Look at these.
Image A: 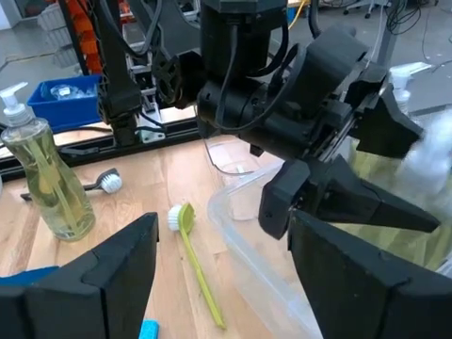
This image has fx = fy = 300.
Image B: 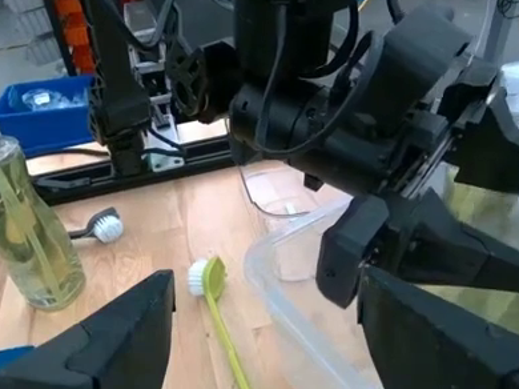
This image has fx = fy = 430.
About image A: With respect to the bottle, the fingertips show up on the right side of the frame.
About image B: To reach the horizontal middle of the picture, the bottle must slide right.
